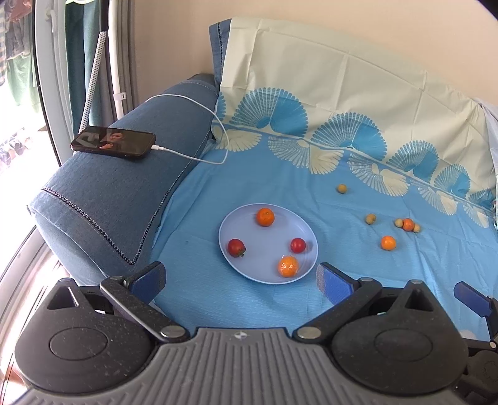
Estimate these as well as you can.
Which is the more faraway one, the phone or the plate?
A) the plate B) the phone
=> A) the plate
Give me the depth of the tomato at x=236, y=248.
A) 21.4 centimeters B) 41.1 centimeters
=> B) 41.1 centimeters
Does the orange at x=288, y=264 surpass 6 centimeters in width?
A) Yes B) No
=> B) No
